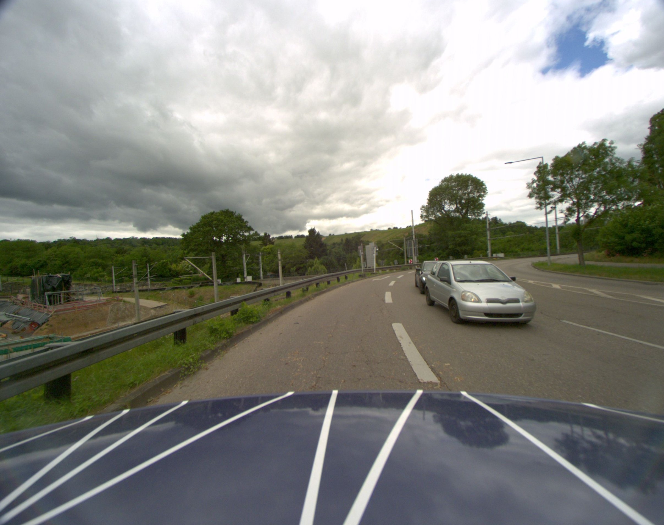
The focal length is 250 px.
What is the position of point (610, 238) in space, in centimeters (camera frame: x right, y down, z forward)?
(2722, -227, 2403)

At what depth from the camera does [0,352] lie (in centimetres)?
1647

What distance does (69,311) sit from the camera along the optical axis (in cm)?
3584

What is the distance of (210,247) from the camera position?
6110 centimetres

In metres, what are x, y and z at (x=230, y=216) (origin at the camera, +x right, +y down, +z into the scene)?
(-27.84, -12.53, 68.97)

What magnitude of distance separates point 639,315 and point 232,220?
228 feet

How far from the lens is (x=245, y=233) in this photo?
68.7 m

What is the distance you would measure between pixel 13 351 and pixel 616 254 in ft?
170

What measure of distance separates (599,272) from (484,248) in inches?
2147

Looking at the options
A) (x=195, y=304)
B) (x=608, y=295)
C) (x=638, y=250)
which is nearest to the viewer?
(x=608, y=295)

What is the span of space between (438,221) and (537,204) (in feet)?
186

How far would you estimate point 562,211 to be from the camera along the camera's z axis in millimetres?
20905

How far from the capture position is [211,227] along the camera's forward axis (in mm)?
60656

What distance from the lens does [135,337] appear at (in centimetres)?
347

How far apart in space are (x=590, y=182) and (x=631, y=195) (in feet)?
8.77

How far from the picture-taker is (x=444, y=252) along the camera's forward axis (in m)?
72.5

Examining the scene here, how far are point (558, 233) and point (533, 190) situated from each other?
52.2 metres

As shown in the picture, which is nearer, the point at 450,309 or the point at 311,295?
the point at 450,309

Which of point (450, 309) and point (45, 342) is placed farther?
point (45, 342)

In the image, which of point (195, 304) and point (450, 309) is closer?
point (450, 309)

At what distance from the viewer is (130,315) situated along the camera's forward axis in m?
39.9

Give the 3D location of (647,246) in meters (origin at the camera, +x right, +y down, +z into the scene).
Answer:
(28.12, -1.38, 21.88)

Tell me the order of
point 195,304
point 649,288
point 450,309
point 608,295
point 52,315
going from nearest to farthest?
point 450,309 < point 608,295 < point 649,288 < point 52,315 < point 195,304
